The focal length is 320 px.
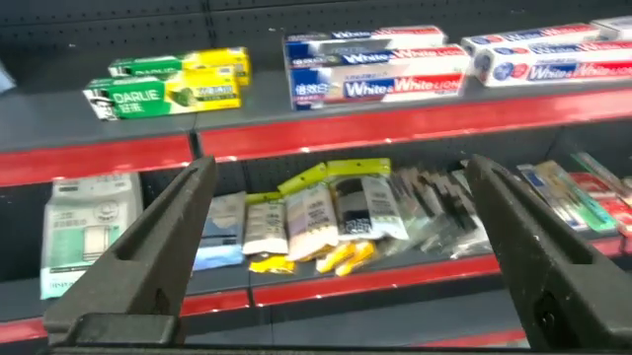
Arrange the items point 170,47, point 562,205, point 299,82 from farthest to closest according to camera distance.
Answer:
1. point 562,205
2. point 170,47
3. point 299,82

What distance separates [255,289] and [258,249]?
0.081 metres

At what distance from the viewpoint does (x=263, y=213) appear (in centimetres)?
77.6

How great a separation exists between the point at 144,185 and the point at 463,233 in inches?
29.30

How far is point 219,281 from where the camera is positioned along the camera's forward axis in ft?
2.307

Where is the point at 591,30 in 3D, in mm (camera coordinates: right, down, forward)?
(414, -216, 483)

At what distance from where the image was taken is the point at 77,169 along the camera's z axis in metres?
0.406

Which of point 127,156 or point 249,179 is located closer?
point 127,156

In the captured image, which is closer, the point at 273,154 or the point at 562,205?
the point at 273,154

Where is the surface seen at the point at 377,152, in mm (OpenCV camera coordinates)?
(168, -61, 834)

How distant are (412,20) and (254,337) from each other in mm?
904

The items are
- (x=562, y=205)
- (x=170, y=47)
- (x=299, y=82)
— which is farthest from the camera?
(x=562, y=205)

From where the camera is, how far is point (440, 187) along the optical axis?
80.5 centimetres

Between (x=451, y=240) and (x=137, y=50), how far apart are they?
28.61 inches

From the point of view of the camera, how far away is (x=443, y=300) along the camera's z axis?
3.253ft

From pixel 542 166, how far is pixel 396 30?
0.704 meters

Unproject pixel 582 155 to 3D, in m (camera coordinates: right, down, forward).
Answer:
(0.788, -0.061, 0.948)

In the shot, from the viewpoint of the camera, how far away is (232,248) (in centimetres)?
71.3

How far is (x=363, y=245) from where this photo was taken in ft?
2.192

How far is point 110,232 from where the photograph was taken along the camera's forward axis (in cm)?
70.2

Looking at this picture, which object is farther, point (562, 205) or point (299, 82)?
point (562, 205)

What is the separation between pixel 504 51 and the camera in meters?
0.428

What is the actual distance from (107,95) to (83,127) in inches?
2.16
